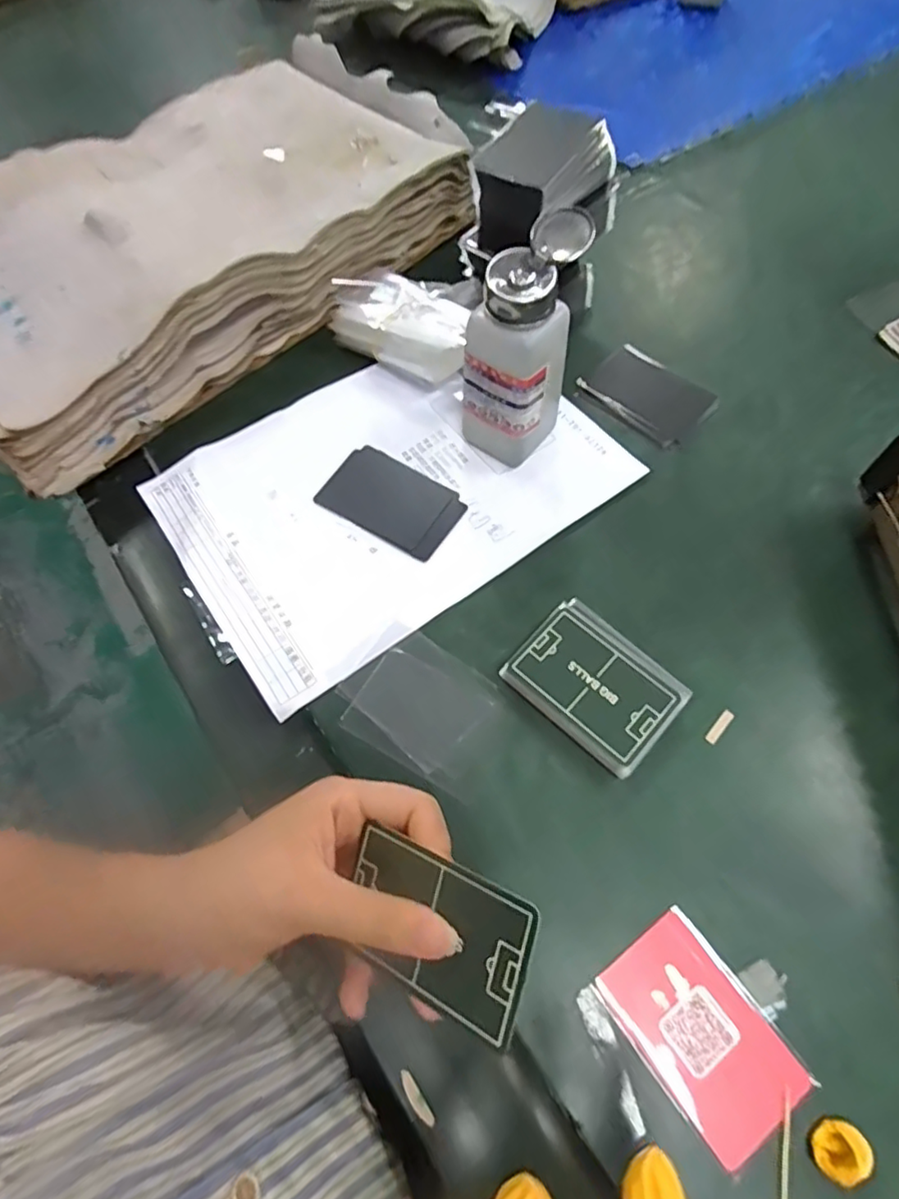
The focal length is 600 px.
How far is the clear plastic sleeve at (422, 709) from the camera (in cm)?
35.2
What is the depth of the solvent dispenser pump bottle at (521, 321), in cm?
38.2
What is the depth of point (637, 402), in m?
0.455
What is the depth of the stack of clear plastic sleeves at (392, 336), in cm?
47.2
